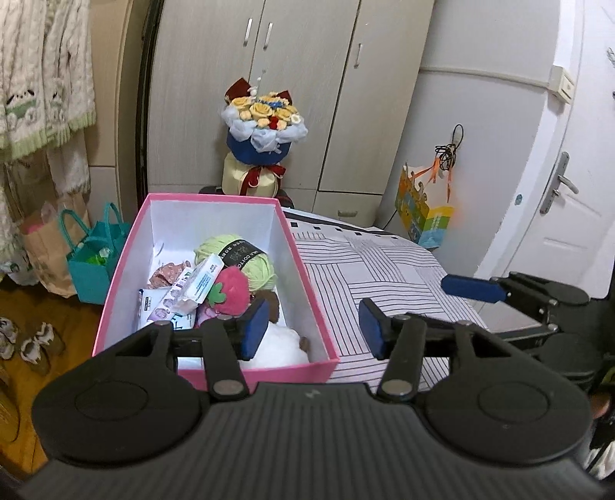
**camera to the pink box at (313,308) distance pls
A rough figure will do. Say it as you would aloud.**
twenty-eight centimetres

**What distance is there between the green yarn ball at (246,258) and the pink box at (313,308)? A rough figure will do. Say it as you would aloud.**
twelve centimetres

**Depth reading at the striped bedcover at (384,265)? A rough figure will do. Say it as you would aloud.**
fifty-five centimetres

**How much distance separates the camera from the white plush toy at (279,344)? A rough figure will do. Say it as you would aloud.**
twenty-six centimetres

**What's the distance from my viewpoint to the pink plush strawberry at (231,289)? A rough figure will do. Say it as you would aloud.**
thirty-one centimetres

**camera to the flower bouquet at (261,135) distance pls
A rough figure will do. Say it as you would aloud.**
seventy-four centimetres

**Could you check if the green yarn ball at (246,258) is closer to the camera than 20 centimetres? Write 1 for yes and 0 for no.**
0

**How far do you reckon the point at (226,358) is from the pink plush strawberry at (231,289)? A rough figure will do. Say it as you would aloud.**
twenty-five centimetres

